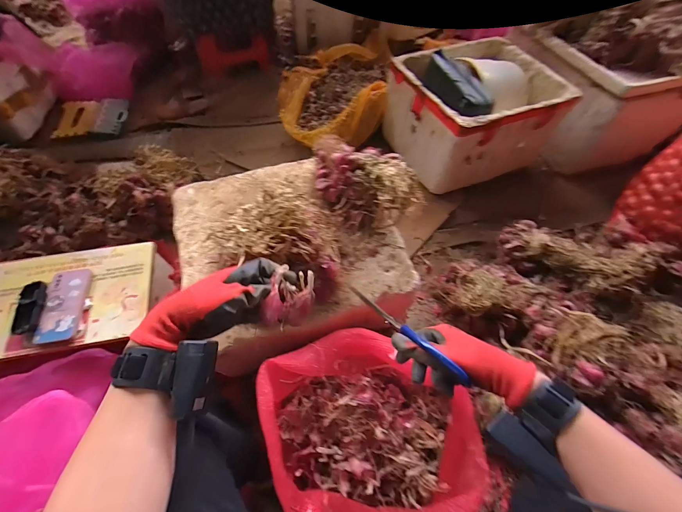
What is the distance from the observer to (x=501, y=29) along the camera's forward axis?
1220 mm

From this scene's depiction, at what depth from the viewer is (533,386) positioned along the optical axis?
30.8cm

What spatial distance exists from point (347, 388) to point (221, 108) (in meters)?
1.32

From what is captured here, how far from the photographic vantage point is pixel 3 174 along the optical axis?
0.90m

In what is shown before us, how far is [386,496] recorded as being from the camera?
49.9 cm

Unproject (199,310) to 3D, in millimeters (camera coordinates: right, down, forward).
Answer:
(-146, 56, 312)

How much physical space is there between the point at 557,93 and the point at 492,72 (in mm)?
221

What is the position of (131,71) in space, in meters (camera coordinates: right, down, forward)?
(-0.983, -0.869, 1.424)

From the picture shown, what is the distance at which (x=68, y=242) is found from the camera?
0.85 metres

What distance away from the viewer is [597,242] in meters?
1.01

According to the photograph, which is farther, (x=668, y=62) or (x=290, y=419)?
(x=668, y=62)

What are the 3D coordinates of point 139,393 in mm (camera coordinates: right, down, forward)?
(-186, 127, 279)

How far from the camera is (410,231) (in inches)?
40.93

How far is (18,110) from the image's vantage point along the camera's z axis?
3.646 ft

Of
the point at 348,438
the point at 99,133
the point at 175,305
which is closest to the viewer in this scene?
the point at 175,305

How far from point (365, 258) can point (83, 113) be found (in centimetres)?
145.2

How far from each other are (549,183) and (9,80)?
2.05m

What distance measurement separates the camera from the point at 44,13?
67.24 inches

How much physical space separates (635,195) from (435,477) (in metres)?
1.12

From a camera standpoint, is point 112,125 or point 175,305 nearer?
point 175,305

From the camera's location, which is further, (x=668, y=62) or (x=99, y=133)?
(x=99, y=133)

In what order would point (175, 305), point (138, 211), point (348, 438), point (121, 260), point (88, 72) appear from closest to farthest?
point (175, 305) → point (348, 438) → point (121, 260) → point (138, 211) → point (88, 72)

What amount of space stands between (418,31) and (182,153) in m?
1.30
